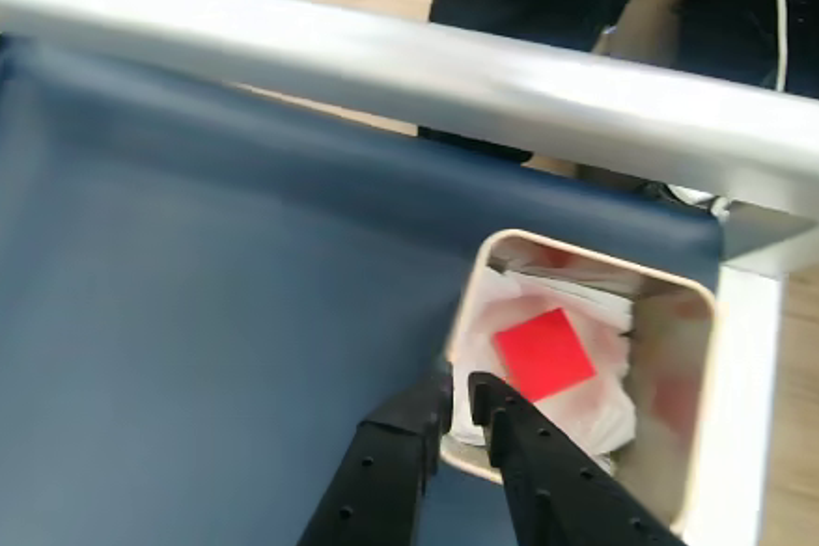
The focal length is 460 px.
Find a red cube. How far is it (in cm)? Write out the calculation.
Position in the image: (543, 351)
Opposite edges: (528, 320), (560, 391)
Apparent size = sqrt((560 - 528)^2 + (391 - 320)^2) = 78 px
Real size: about 3.0 cm
Distance = focal length * real size / apparent size = 460 * 3.0 / 78 = 17.7 cm
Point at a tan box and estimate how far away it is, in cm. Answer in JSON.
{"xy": [698, 410], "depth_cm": 13.5}
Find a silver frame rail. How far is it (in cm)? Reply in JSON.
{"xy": [366, 54], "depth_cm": 16.1}
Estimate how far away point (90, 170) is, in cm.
26.4
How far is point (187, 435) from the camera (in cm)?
22.1
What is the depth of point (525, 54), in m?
0.152
